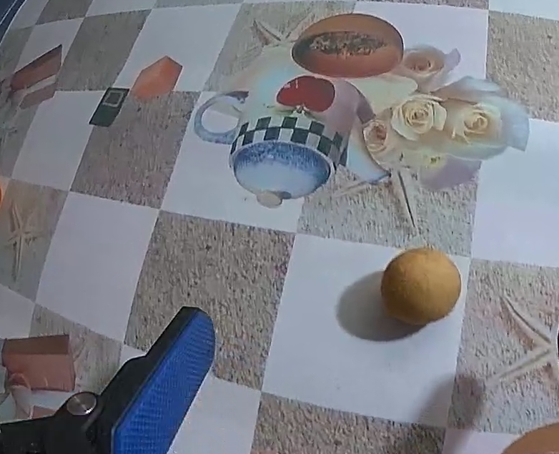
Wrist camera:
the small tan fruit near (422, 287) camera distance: 12.7 cm
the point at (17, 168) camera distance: 24.4 cm
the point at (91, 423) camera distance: 7.5 cm
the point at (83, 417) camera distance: 7.6 cm
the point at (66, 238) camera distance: 21.0 cm
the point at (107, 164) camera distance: 21.5 cm
